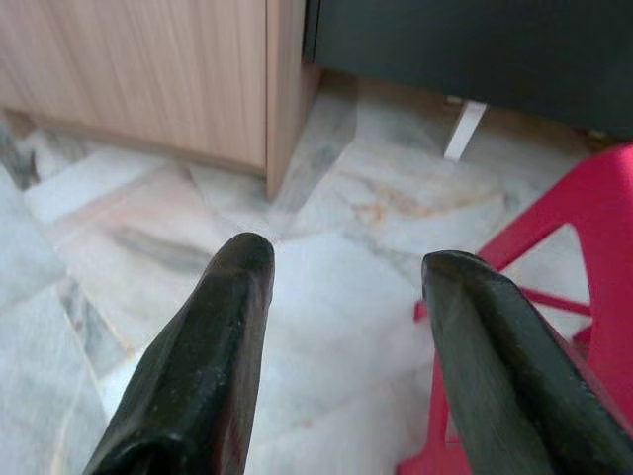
Prompt: In terms of depth, which comes first from the camera: the stool at (592, 198) or the spot at (65, 38)? Reply in plain English.
Response: Between the spot at (65, 38) and the stool at (592, 198), the nearer to the camera turns out to be the stool at (592, 198).

